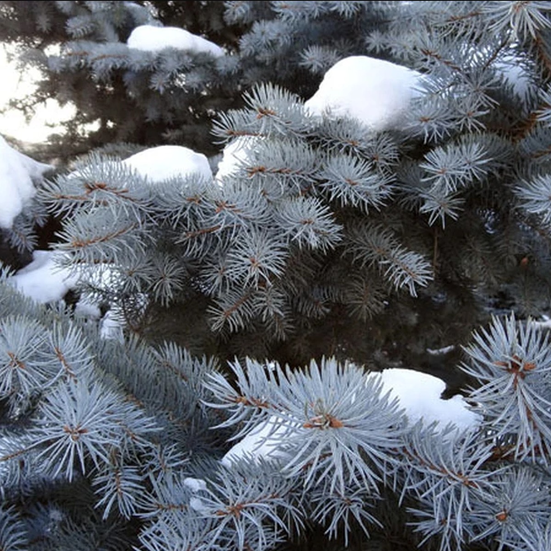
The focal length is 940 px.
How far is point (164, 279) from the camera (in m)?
0.987
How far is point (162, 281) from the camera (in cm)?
98.8
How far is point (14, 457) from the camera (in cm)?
71.0
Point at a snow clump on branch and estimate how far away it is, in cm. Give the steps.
Position in the image: (367, 92)
Edges: (304, 104), (421, 92)
Size in the image = sqrt((421 - 304)^2 + (104 - 92)^2) = 118 px
Actual size ≈ 13.0 cm
Depth = focal length * actual size / size in the image = 940 * 13.0 / 118 = 103.6 cm
